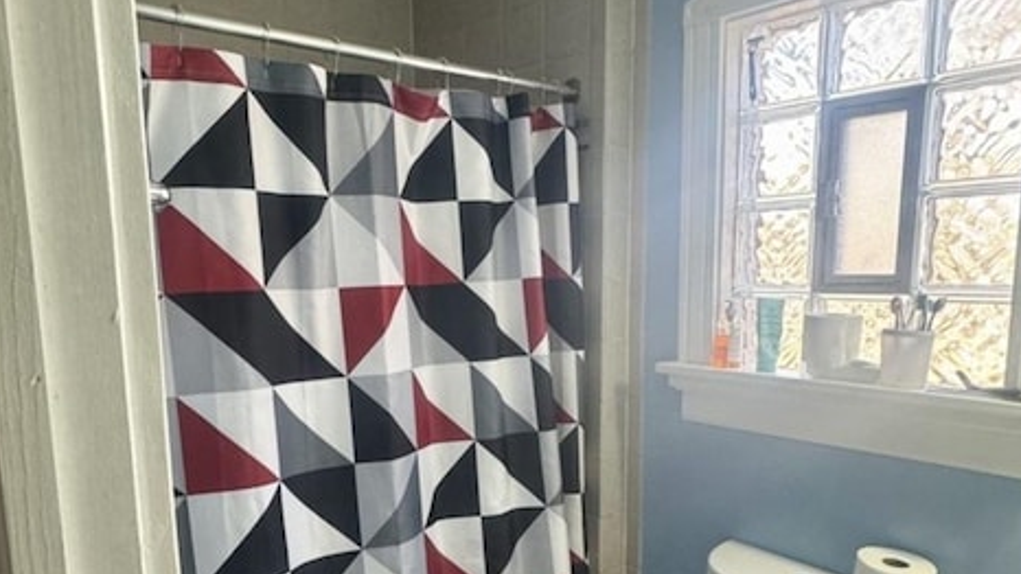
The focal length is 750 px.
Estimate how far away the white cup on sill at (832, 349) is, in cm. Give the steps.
Endpoints: (832, 312), (832, 378)
Physical size: about 13.3 cm
Apparent size = 378 - 312 = 66 px
Depth = focal length * physical size / apparent size = 750 * 13.3 / 66 = 151.1 cm
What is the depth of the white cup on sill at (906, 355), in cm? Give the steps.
Endpoints: (906, 328), (906, 388)
Physical size: about 11.2 cm
Apparent size = 388 - 328 = 60 px
Depth = focal length * physical size / apparent size = 750 * 11.2 / 60 = 140.0 cm
